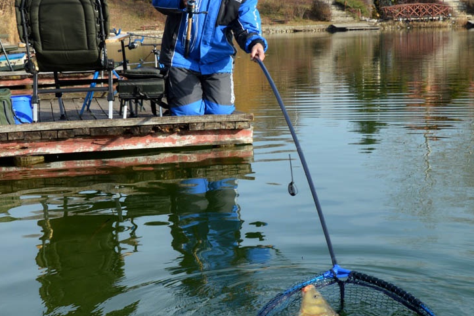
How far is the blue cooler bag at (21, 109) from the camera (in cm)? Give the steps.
Edges: (21, 95), (21, 123)
Actual span ≈ 36.9 cm
Span in pixels = 123 - 95 = 28 px
Focal length ≈ 720 px
Depth = focal length × actual span / span in pixels = 720 × 36.9 / 28 = 948.9 cm
